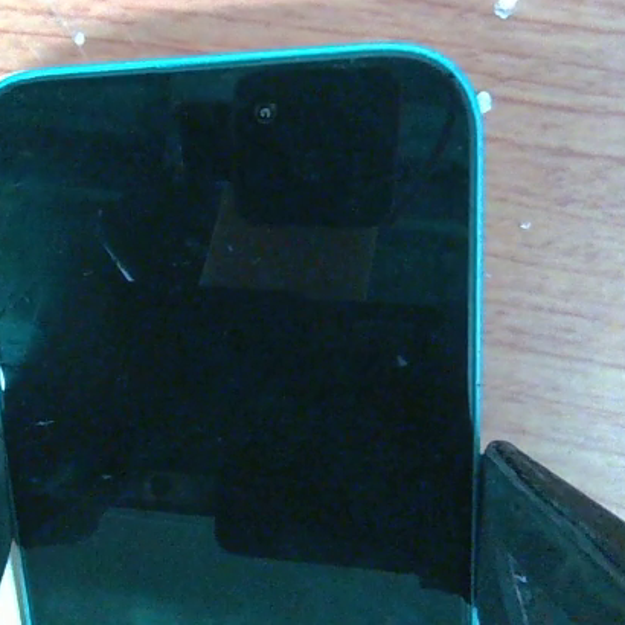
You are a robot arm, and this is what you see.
Along the direction of approach, how far does the teal phone at x=227, y=244 lie ahead of the tips? (in millimeters)
=> Roughly 15 millimetres.
In the wrist cam view, is the teal phone at x=227, y=244 up or down from where the gripper points, and by how much? (in millimeters)
=> 31 millimetres up.
